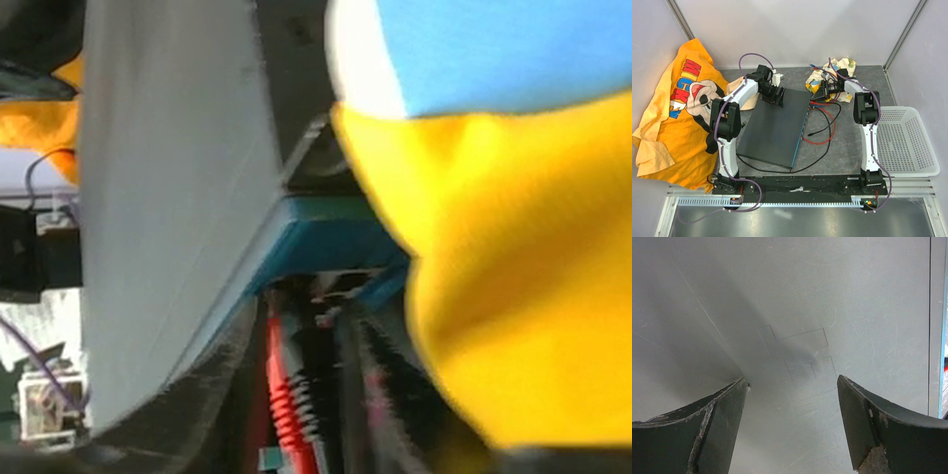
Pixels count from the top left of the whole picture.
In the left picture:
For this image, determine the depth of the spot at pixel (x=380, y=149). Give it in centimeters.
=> That's 6.6 cm.
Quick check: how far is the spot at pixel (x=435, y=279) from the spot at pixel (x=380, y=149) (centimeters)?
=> Close to 1.3 cm.
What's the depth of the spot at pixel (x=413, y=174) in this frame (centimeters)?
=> 6.1 cm from the camera.
